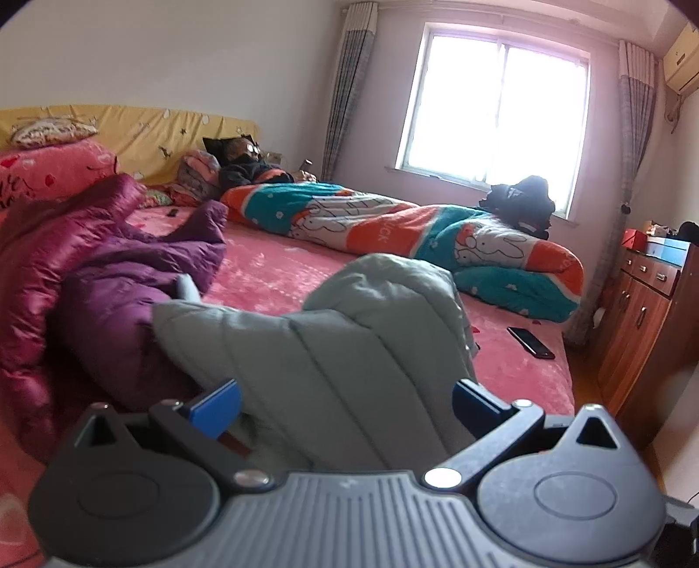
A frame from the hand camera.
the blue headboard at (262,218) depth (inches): no blue headboard visible
deeper of the spot at (499,437) and the spot at (147,514): spot at (499,437)
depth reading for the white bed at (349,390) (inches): white bed not visible
range offset the spot at (459,165) behind the pink bed at (280,267) (inches): 62.0
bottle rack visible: N
